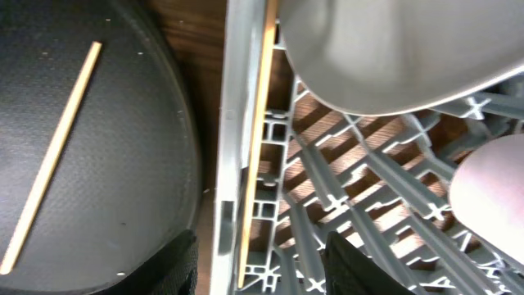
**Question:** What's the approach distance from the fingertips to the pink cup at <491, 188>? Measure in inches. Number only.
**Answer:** 2.5

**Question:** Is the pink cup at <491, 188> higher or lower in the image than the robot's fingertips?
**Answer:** higher

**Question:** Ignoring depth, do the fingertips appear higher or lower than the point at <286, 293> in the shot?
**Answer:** higher

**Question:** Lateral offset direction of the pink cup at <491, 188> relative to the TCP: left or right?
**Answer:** right

